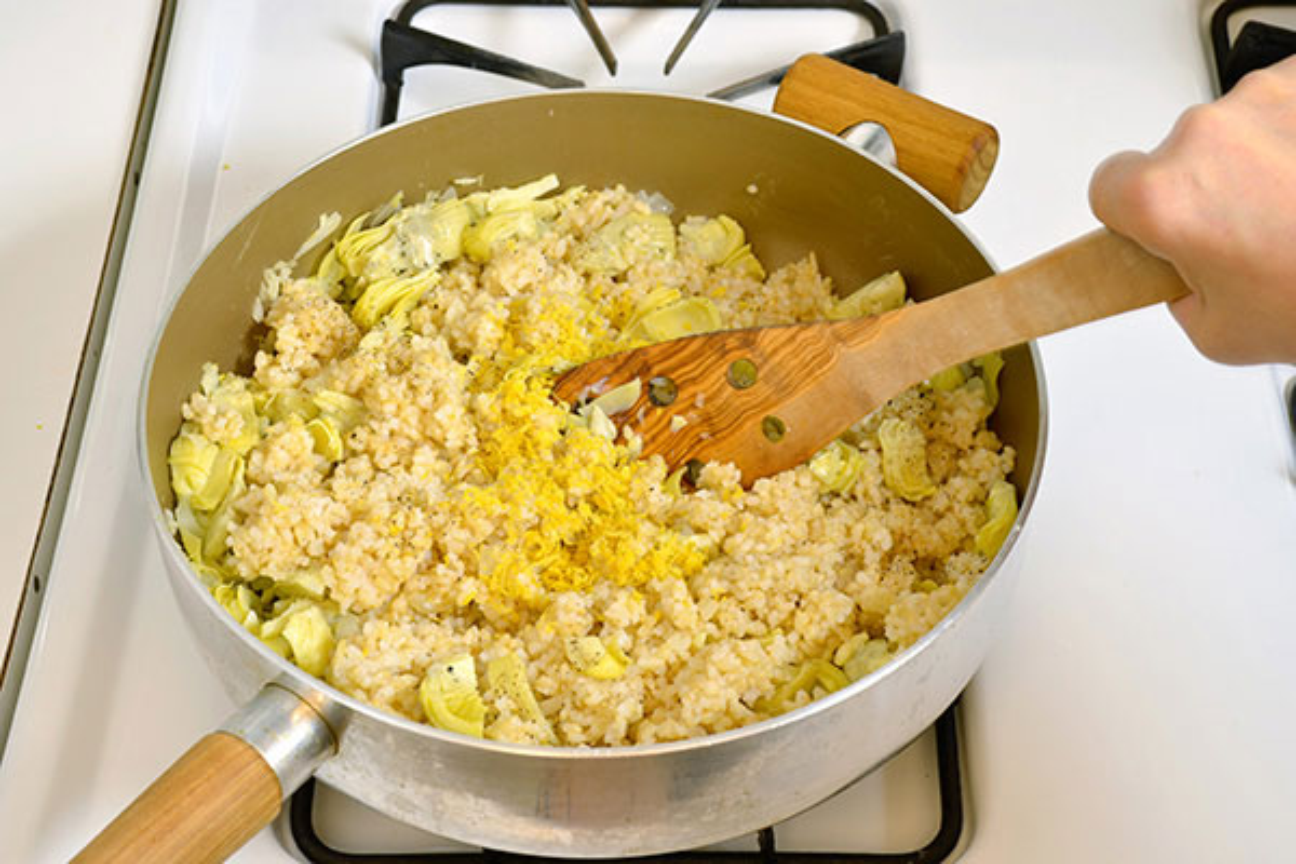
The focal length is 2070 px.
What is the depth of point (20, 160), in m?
0.734
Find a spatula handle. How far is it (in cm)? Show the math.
Position in the image: (1037, 301)
Edges: (895, 333), (1169, 264)
Size in the image = sqrt((1169 - 895)**2 + (333 - 264)**2) = 283 px
True size ~ 8.1 cm
Distance = focal length * true size / size in the image = 2070 * 8.1 / 283 = 59.2 cm
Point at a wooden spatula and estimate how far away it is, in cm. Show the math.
Position in the image: (856, 359)
Edges: (558, 398), (1171, 268)
Size in the image = sqrt((1171 - 558)**2 + (398 - 268)**2) = 627 px
True size ~ 19.6 cm
Distance = focal length * true size / size in the image = 2070 * 19.6 / 627 = 64.7 cm
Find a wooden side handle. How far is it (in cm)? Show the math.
Position in the image: (906, 122)
Edges: (787, 74), (990, 171)
Size in the image = sqrt((990 - 787)**2 + (171 - 74)**2) = 225 px
True size ~ 7.6 cm
Distance = focal length * true size / size in the image = 2070 * 7.6 / 225 = 69.9 cm
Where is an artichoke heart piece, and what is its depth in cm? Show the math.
Position in the image: (677, 320)
Edges: (627, 331), (718, 312)
Size in the image = sqrt((718 - 627)**2 + (331 - 312)**2) = 93 px
True size ~ 3.2 cm
Distance = focal length * true size / size in the image = 2070 * 3.2 / 93 = 71.2 cm
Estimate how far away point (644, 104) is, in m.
0.708
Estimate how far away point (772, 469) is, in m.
0.668
